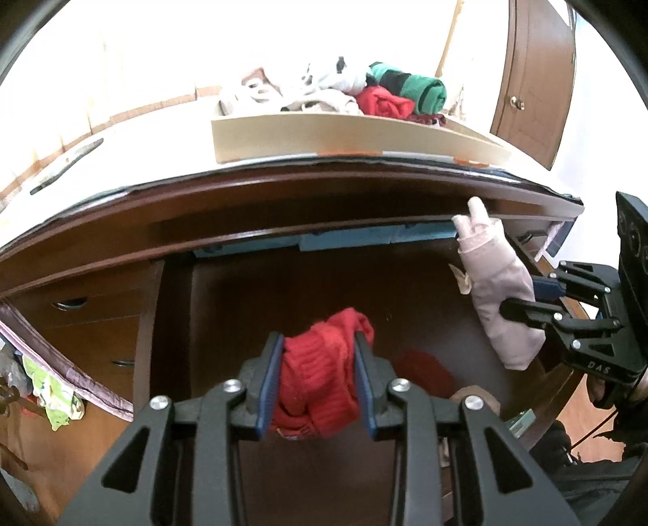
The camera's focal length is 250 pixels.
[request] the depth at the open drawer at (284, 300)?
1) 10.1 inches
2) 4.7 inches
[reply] 1) 10.1 inches
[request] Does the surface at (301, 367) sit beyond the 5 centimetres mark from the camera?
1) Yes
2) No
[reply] 1) Yes
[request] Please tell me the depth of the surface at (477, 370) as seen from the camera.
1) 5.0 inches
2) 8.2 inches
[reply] 2) 8.2 inches
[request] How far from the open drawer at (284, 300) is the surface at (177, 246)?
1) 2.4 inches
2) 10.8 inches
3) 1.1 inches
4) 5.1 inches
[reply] 4) 5.1 inches
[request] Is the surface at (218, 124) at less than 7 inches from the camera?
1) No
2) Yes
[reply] 2) Yes
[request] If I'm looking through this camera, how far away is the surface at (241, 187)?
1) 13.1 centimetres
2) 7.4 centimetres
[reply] 1) 13.1 centimetres
